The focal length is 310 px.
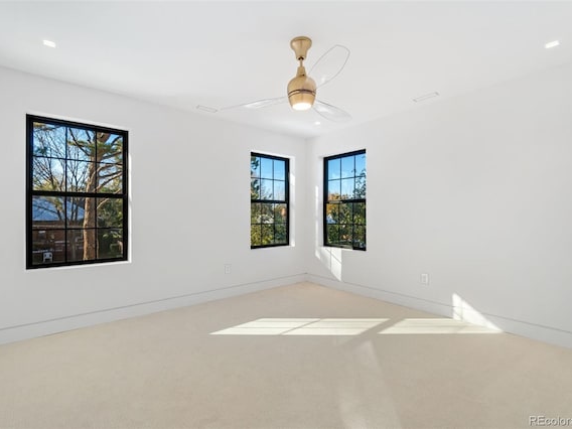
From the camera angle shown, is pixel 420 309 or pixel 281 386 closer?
pixel 281 386

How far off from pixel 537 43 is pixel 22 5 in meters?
3.78

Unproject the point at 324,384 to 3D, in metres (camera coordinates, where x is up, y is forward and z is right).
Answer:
(-1.20, 2.22, 0.27)

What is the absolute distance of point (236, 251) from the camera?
4.61 meters

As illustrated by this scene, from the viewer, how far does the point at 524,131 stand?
3.19 metres

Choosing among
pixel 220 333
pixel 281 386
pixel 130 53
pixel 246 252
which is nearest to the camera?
pixel 281 386

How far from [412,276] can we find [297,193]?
2.30m

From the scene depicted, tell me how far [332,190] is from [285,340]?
2933mm

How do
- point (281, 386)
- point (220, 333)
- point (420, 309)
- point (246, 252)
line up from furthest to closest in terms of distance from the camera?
point (246, 252)
point (420, 309)
point (220, 333)
point (281, 386)

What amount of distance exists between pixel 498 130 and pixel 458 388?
2.57 meters

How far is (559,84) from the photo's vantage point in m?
2.98

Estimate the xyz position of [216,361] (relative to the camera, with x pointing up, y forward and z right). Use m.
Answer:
(-1.20, 2.53, -0.58)

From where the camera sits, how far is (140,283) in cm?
365

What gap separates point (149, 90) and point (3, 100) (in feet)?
4.27

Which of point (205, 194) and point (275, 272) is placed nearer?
point (205, 194)

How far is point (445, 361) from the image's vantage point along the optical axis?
260 centimetres

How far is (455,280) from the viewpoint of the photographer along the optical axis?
12.1 feet

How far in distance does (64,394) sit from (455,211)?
4.00 metres

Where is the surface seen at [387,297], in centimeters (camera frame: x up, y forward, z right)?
(-113, 434, 137)

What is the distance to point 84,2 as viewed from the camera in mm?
1974

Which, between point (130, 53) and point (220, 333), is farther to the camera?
point (220, 333)

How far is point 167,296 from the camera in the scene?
12.7ft

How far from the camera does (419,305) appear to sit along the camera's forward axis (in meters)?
3.99
